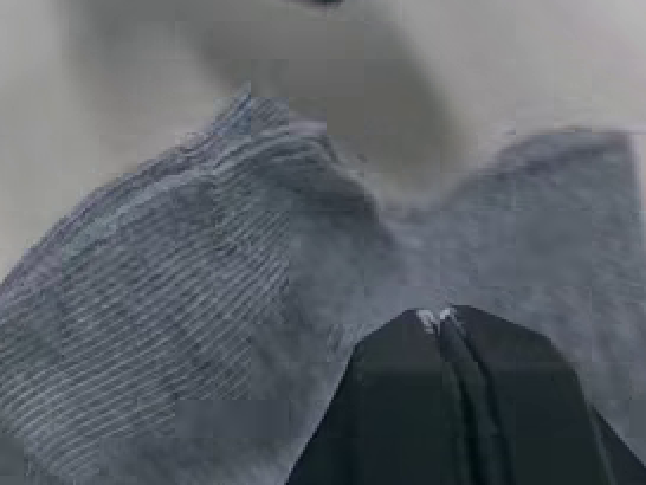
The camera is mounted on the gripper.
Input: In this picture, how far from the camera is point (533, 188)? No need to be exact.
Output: About 13 cm
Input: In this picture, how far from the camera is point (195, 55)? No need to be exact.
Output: About 21 cm
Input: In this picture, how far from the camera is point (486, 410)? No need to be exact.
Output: About 7 cm
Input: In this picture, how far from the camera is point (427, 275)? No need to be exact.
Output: About 12 cm
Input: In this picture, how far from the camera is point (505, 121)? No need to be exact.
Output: About 18 cm
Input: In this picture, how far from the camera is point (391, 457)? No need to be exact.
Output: About 7 cm
